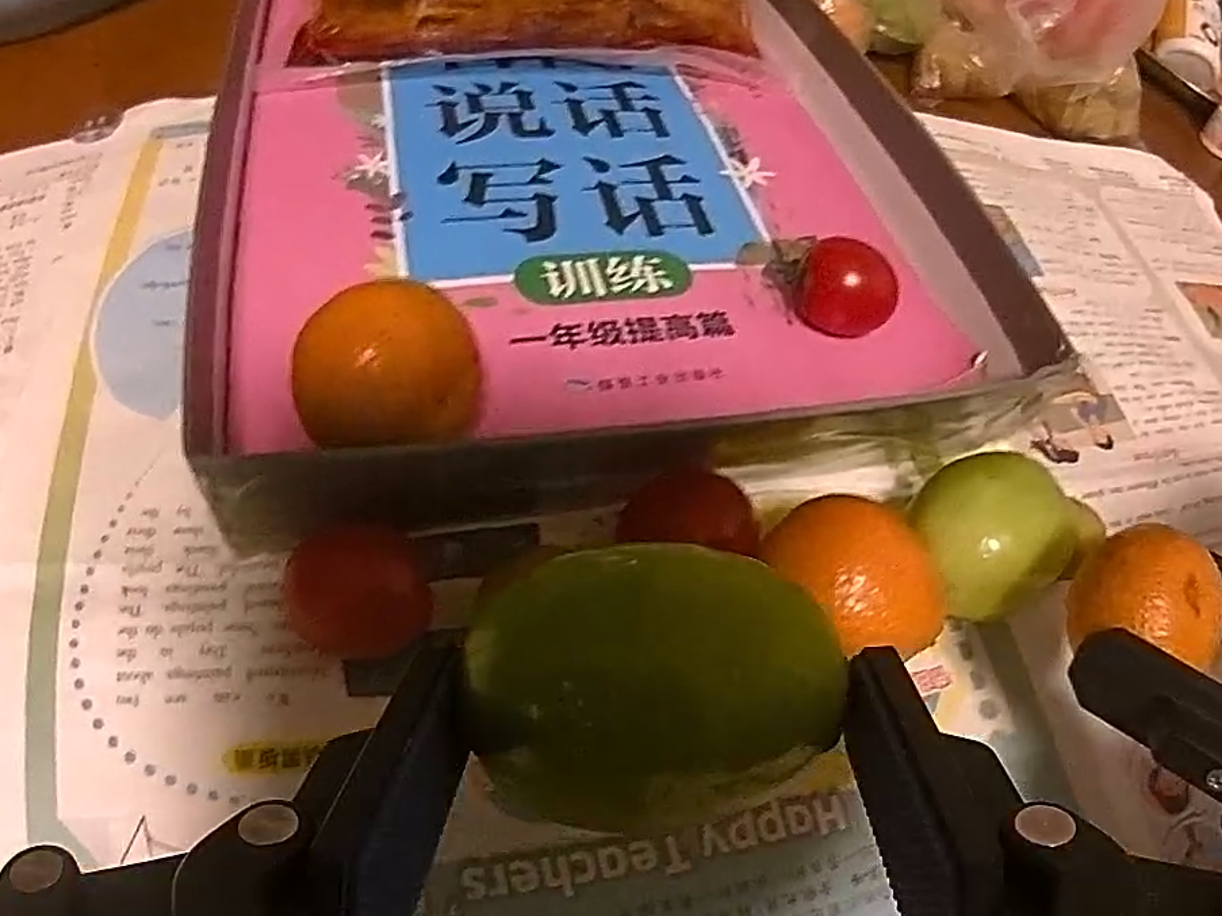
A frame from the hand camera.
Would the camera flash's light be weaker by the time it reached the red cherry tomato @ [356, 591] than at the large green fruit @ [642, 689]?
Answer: yes
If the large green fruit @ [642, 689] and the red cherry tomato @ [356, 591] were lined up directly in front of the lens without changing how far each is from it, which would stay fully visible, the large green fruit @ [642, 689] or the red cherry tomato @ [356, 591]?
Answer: the large green fruit
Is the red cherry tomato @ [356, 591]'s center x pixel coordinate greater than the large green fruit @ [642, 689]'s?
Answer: no
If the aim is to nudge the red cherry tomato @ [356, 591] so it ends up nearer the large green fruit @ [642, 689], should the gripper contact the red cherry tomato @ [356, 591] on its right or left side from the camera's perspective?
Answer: left
